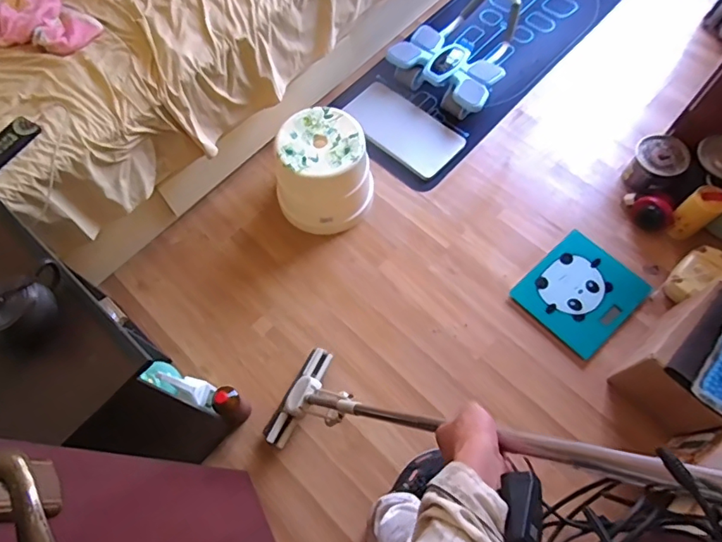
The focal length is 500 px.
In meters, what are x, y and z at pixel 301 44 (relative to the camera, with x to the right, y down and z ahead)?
(-0.167, -0.630, 1.383)

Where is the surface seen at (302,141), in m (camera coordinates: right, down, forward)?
(-0.153, -0.337, 1.298)

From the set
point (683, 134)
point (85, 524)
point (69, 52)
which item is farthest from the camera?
point (683, 134)

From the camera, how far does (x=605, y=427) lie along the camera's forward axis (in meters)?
1.230

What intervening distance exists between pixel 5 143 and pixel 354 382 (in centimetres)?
97.1

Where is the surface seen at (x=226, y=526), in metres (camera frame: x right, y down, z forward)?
(-0.232, 0.440, 0.849)

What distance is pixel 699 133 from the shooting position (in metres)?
1.443

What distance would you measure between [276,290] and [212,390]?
1.072ft

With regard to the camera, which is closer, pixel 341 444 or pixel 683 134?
pixel 341 444

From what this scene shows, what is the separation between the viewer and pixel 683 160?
139.1 cm

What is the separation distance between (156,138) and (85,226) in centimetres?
27.1

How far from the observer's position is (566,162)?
1.548 meters

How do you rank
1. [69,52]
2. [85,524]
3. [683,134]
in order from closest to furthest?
[85,524] < [69,52] < [683,134]

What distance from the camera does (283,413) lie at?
3.831 ft

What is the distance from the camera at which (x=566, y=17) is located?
180.1cm

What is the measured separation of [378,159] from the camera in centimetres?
151.0

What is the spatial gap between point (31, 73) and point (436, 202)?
3.602 feet

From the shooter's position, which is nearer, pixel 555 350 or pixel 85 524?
pixel 85 524

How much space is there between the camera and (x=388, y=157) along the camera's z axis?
1.509 metres

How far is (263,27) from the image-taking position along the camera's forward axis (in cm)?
126.1

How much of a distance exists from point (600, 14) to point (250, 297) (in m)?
1.585

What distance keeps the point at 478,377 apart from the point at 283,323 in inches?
20.18
